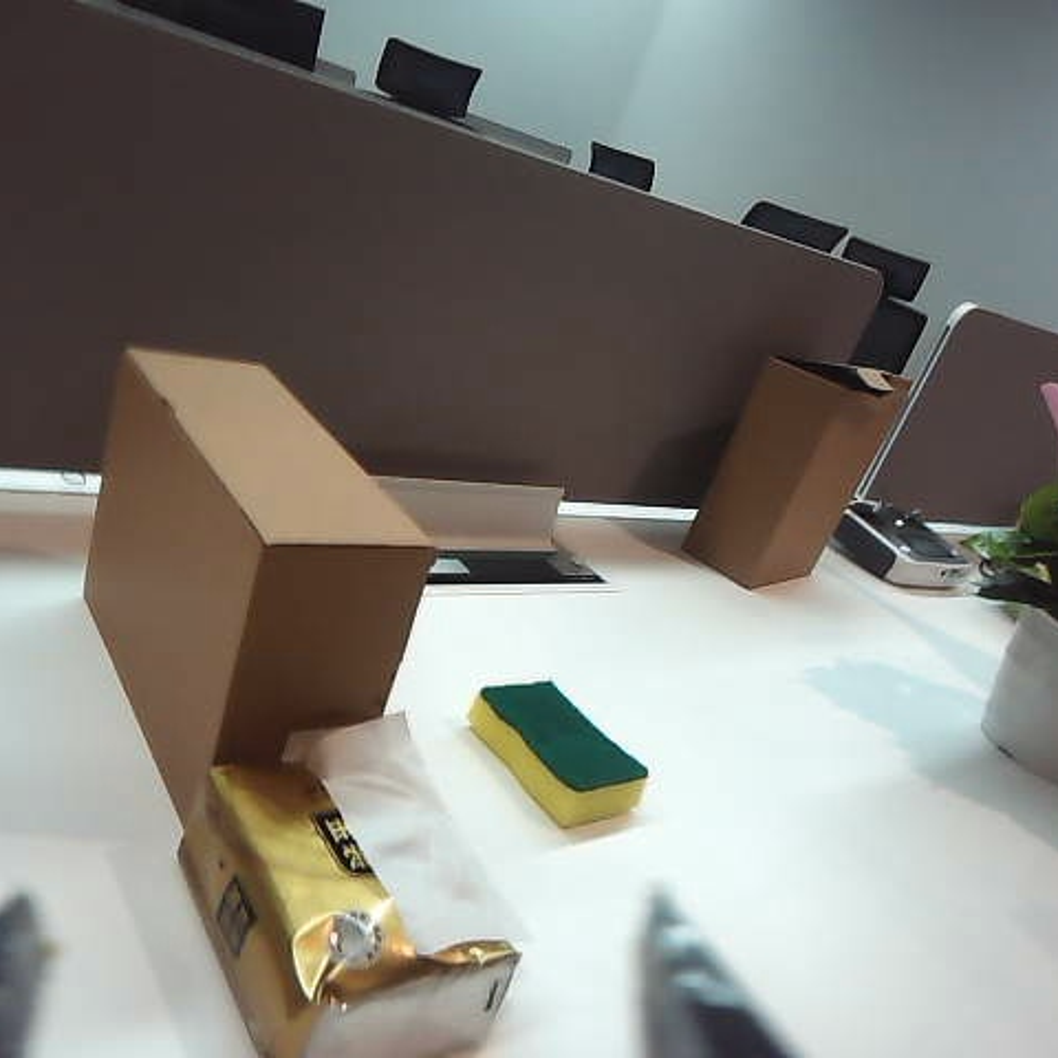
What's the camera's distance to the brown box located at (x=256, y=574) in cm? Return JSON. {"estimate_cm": 43.4}
